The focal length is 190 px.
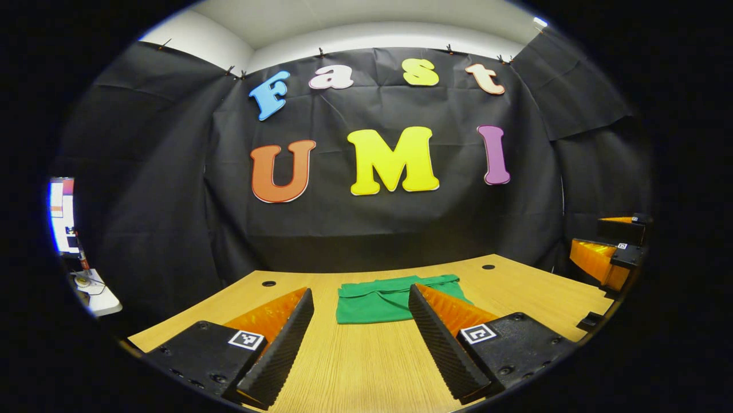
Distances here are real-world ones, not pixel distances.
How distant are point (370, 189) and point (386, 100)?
44.7 cm

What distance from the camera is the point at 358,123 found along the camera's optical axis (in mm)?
664

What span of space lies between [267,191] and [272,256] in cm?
30.8

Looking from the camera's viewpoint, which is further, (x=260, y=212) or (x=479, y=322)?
(x=260, y=212)

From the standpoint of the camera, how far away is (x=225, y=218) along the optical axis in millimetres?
669

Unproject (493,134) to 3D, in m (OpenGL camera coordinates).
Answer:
(0.565, 0.375, -0.587)

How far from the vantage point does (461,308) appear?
0.09 metres

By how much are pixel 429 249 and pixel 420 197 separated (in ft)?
0.78

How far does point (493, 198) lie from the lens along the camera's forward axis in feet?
2.12

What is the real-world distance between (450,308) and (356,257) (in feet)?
2.06

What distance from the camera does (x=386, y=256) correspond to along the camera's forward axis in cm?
69.2

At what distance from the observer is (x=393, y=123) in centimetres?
65.1

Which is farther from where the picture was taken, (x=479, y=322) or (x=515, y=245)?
(x=515, y=245)

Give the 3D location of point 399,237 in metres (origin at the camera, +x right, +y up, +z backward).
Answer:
(0.135, -0.116, -0.686)

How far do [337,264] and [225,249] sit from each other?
55.7 centimetres

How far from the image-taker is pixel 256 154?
2.201 feet

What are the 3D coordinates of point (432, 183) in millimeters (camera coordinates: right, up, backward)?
(260, 118, -662)

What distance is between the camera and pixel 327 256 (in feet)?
2.27

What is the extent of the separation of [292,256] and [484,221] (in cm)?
82.6

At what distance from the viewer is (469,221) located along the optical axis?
669 mm
